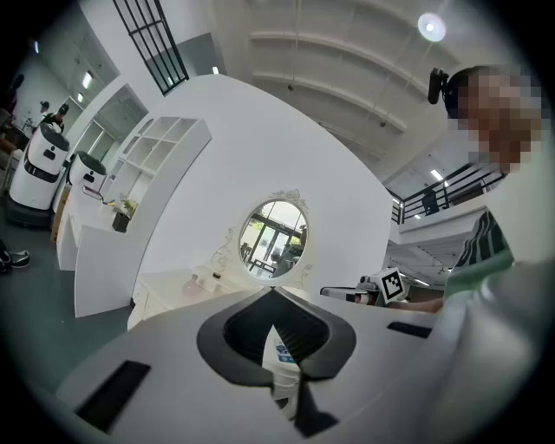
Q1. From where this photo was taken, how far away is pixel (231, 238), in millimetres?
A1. 831

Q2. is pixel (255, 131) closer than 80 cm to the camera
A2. nope

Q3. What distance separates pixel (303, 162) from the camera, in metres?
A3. 0.998

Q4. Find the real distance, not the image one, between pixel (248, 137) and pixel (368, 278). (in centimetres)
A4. 130.6

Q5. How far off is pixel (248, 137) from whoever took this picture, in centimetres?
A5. 106.1

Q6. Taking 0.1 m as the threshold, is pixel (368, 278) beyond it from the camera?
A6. yep

